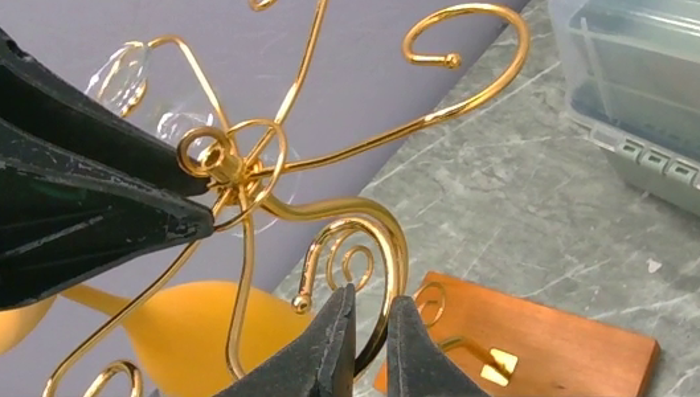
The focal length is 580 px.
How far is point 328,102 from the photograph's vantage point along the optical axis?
63.9 centimetres

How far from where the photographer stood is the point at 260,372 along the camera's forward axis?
0.091 metres

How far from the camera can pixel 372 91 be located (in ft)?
2.169

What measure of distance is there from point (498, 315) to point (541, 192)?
134mm

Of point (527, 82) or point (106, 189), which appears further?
point (527, 82)

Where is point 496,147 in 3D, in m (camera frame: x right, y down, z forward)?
(0.155, -0.053, 0.597)

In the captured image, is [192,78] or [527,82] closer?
[192,78]

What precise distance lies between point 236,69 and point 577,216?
0.352 meters

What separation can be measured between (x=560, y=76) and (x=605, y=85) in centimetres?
24.1

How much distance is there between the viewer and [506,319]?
468mm

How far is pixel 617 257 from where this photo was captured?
46.0 centimetres

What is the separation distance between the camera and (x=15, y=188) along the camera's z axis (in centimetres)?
18.7

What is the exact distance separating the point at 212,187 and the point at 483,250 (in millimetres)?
356

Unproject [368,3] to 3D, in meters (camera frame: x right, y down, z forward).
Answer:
(0.021, -0.204, 0.616)

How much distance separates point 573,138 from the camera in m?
0.547

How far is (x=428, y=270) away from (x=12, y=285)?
0.416 meters

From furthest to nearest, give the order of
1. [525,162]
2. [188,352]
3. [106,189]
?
[525,162] → [188,352] → [106,189]

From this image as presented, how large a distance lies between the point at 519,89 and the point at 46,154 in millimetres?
529

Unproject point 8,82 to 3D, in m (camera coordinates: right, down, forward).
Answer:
(-0.112, -0.038, 0.200)

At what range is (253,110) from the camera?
23.74 inches

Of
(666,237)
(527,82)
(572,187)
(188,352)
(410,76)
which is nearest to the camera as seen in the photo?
(188,352)

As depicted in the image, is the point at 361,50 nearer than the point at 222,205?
No

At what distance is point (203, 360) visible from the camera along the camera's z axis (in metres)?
0.320
